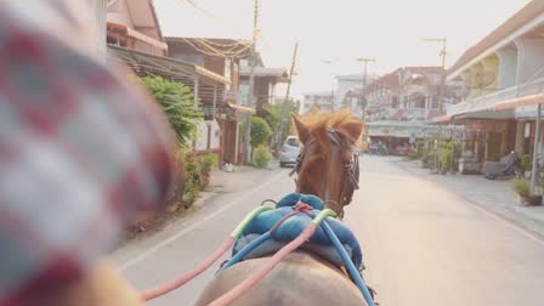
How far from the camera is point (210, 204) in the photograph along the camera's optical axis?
14.7 meters

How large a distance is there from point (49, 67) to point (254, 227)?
2.65m

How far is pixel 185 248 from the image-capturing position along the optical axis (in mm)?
8962

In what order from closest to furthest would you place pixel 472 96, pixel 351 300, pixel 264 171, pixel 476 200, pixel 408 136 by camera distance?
pixel 351 300
pixel 476 200
pixel 264 171
pixel 472 96
pixel 408 136

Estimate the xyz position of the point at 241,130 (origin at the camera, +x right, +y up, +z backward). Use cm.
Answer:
(-160, 115, -3313)

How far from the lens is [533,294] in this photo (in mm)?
7039

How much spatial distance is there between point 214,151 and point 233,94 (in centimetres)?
935

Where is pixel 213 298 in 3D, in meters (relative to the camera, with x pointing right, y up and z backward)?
(-0.23, -0.57, -2.46)

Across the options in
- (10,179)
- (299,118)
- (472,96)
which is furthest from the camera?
(472,96)

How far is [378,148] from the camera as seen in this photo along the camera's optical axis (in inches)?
2391

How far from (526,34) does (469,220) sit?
52.7 ft

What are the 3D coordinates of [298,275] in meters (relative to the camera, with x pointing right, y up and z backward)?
(0.10, -0.47, -2.43)

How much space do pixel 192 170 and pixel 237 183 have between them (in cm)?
778

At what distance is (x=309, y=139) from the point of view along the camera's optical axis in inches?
175

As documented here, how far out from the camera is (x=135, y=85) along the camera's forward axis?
496 millimetres

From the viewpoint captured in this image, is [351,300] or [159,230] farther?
[159,230]

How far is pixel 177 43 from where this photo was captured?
109 feet

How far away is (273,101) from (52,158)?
52.5 metres

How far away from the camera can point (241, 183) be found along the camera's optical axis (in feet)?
68.8

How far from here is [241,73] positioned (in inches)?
1799

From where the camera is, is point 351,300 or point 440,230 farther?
point 440,230

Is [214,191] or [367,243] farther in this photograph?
[214,191]

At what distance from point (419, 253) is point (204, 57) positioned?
25212 millimetres
